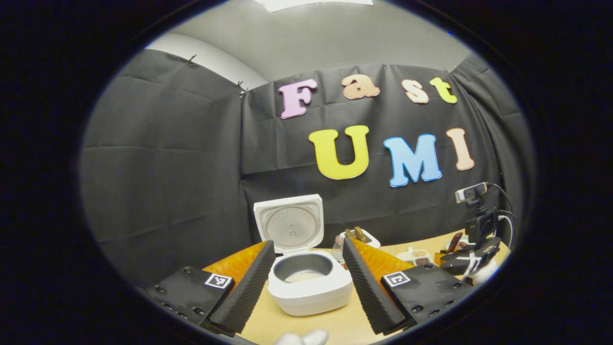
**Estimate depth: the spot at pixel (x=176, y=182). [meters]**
Roughly 0.549 m from the viewpoint.

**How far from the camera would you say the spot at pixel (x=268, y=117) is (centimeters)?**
I'd estimate 98.6 cm.

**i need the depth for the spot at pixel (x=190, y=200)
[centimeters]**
Around 61.1 cm.

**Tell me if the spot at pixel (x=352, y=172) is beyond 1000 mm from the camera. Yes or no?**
No.

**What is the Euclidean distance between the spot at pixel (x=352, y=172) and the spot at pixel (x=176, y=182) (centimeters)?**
Approximately 93.4 cm.

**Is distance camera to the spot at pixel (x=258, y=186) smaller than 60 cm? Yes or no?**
No.

